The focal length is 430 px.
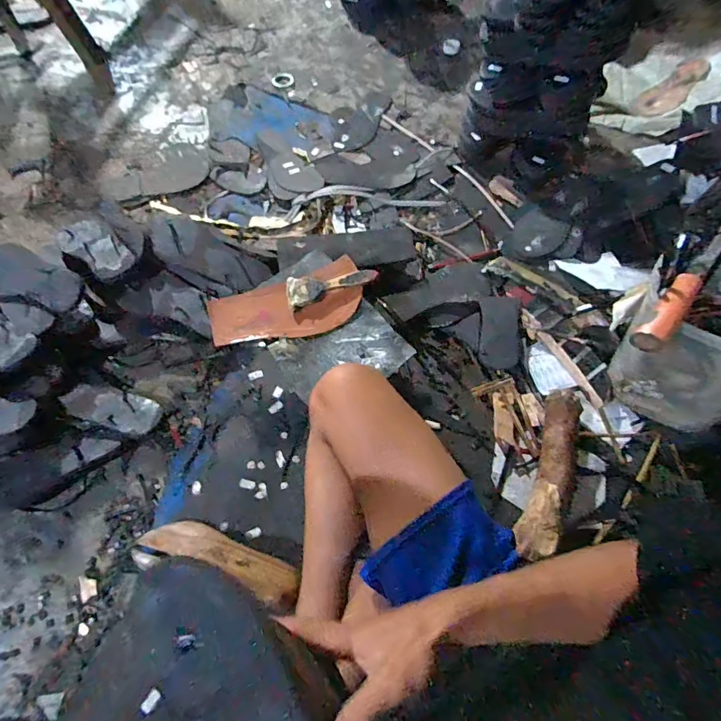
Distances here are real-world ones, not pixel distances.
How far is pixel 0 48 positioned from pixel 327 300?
1288mm

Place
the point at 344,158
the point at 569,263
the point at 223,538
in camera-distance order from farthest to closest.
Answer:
the point at 344,158 → the point at 569,263 → the point at 223,538

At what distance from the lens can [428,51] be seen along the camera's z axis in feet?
3.83

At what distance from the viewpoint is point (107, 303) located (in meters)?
0.76

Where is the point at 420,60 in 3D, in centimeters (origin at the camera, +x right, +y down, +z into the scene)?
(16.0, -80.5, 115.0)

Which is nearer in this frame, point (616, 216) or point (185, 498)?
point (185, 498)

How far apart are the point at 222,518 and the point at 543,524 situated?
467 millimetres

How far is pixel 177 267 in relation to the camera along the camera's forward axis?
78.2cm

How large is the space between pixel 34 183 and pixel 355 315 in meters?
0.85

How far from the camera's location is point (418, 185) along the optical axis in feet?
3.16

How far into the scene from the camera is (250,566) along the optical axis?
57.7 centimetres

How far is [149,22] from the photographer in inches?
47.92

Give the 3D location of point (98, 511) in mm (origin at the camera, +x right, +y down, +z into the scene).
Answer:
(-412, 237, 679)

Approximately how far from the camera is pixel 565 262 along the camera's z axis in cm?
84.3

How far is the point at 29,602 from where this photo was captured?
63.2 centimetres

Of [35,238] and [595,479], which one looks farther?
[35,238]

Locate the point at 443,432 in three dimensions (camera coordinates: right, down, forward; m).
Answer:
(0.135, 0.117, 0.706)

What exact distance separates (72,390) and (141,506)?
9.03 inches

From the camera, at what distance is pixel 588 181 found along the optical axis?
2.943 feet

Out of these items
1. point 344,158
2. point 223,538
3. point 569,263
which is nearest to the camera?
point 223,538

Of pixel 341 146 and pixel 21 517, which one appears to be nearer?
pixel 21 517

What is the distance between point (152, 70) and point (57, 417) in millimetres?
957

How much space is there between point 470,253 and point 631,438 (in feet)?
1.41
